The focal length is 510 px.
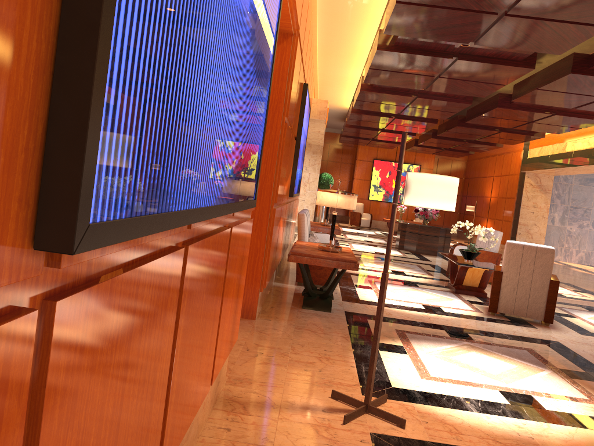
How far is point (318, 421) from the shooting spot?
2.83m

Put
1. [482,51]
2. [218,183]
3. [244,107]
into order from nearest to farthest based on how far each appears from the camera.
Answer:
[218,183] < [244,107] < [482,51]

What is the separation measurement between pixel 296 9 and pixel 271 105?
88cm

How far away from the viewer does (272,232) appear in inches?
188

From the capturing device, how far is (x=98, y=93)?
2.31 ft

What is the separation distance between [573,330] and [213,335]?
544cm

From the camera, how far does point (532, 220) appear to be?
16.7 m

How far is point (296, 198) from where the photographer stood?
9586 mm

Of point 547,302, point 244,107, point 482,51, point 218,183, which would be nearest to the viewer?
point 218,183

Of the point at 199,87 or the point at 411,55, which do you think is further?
the point at 411,55

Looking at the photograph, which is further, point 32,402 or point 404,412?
point 404,412

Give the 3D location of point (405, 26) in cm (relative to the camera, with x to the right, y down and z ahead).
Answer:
(126, -204, 598)

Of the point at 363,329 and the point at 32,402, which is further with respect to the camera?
the point at 363,329

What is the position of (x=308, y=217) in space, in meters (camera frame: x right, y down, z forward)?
(0.18, 0.22, 7.60)

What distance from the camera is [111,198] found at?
31.9 inches

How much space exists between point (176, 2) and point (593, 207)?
18.6 meters

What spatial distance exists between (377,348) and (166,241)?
6.37ft

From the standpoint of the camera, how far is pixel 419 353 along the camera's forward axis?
4.35 meters

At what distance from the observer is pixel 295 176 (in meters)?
6.54

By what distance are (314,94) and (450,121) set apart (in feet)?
12.8

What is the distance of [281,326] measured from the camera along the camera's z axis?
4.63 metres

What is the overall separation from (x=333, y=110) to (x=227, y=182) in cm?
1713

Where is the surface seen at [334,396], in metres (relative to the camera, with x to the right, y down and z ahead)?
(0.23, 1.19, 3.16)
